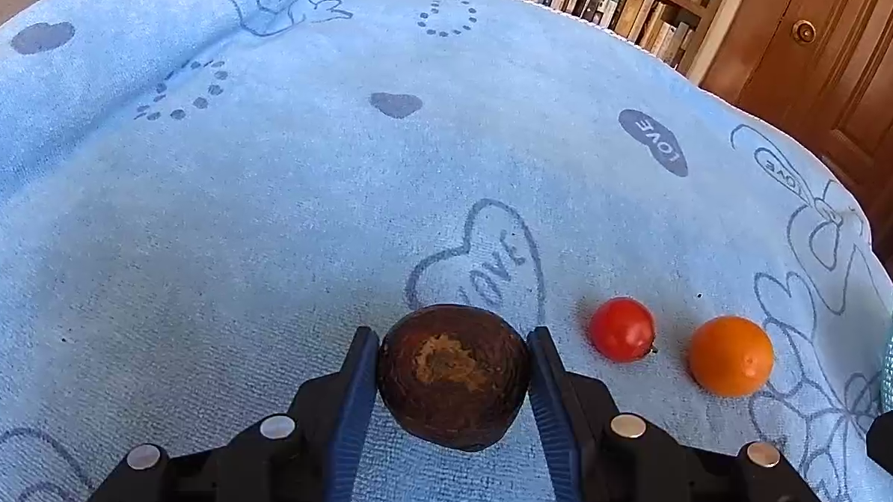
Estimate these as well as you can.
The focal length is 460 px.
Query: If a finger tracing straight across the picture must touch the red tomato at [621, 329] before the dark brown fruit at [452, 375], does it start from the left or right?
Result: Right
Query: Would turning the camera left swing it toward or away from the blue towel at [229, 199]?
Result: Toward
Query: To stop the dark brown fruit at [452, 375] from being pushed sideways into the red tomato at [621, 329], which side of the dark brown fruit at [452, 375] should a stopper go on, right or left, as the camera sees it?
Result: Right
